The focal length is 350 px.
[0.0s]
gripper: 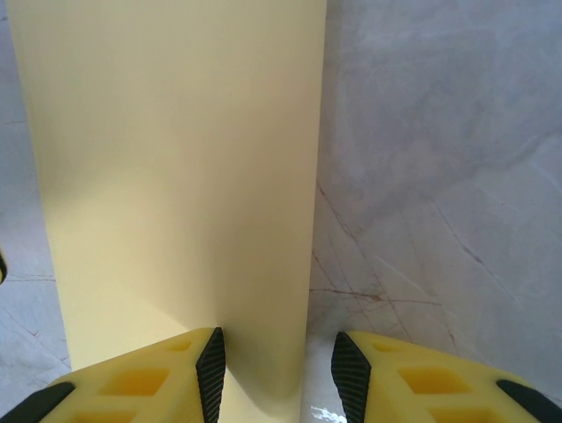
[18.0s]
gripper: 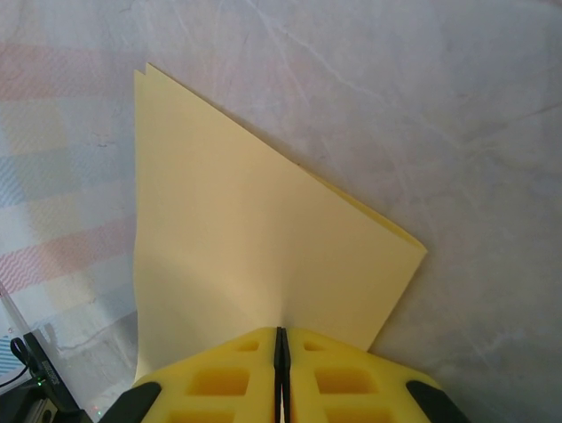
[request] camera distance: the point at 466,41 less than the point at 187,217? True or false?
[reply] True.
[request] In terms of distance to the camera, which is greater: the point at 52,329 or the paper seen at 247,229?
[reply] The point at 52,329.
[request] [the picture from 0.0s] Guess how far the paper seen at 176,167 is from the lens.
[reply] 90 mm.
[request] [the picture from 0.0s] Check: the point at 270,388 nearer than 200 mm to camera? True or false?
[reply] True.
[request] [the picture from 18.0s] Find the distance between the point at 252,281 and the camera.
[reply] 97 mm.
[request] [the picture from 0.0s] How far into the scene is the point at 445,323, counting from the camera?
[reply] 81 mm.
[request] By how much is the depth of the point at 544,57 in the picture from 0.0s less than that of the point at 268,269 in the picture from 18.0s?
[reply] 30 mm.
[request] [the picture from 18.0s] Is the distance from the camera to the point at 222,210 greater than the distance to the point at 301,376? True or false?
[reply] True.
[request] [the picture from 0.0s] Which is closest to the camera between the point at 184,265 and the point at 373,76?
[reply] The point at 373,76.
